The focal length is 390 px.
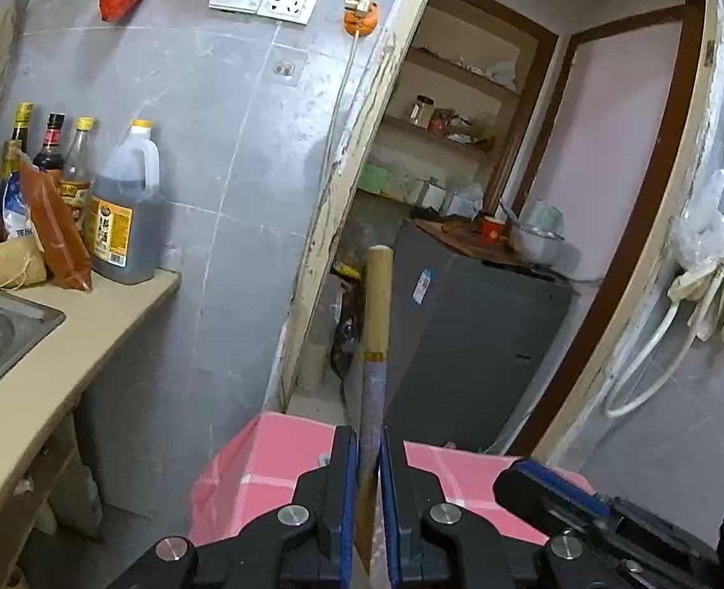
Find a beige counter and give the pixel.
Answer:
(21, 392)

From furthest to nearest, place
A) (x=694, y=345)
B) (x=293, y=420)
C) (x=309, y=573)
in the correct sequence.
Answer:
(x=694, y=345)
(x=293, y=420)
(x=309, y=573)

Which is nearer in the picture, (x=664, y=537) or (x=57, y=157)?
(x=664, y=537)

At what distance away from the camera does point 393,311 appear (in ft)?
4.405

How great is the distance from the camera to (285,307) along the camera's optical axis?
26.92 inches

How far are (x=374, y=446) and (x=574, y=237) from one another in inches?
57.11

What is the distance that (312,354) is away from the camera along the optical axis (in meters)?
1.686

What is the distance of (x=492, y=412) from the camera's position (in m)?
1.289

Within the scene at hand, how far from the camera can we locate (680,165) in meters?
0.665

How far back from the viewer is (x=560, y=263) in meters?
1.312

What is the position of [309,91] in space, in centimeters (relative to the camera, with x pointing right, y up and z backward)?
(-8.2, 32.3, -56.0)

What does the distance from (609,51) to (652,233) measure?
1080 mm

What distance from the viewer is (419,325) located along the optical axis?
115.2 cm

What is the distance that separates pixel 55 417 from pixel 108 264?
315mm

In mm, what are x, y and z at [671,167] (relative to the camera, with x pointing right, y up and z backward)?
(733, 331, -691)

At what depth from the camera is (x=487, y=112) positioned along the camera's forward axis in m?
1.875

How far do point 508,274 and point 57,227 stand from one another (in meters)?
1.087

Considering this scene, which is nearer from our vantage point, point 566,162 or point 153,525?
point 153,525

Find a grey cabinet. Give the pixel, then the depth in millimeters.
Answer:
(469, 340), 1153 millimeters
